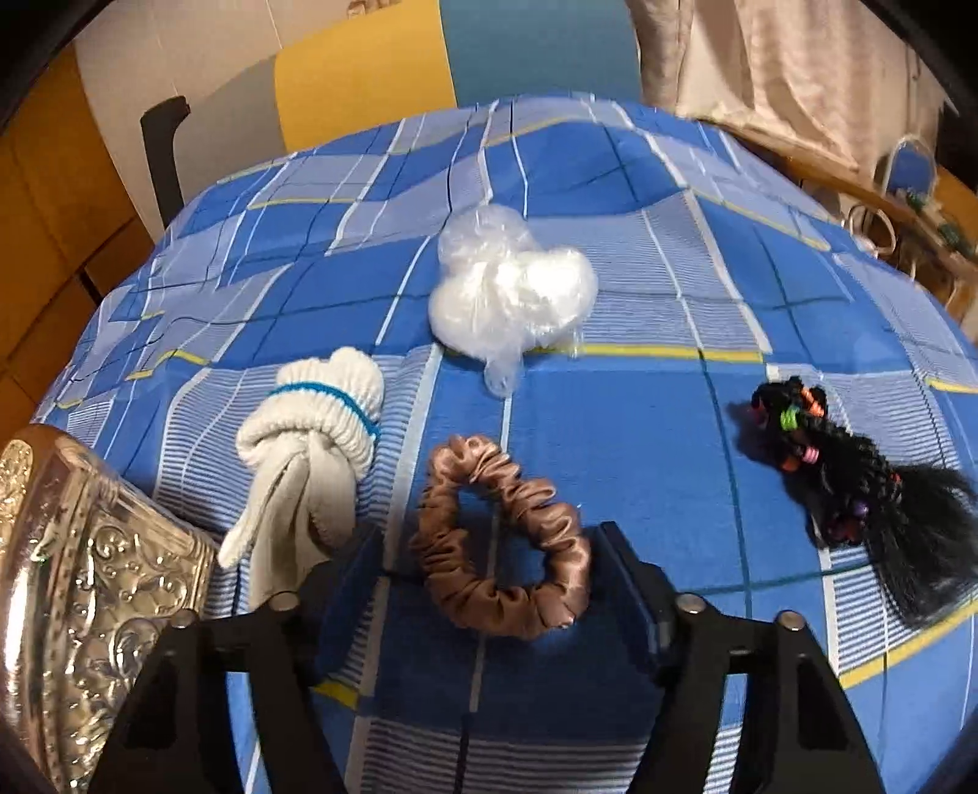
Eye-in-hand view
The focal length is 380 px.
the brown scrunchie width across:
5.7cm.
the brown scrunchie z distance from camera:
10.3cm.
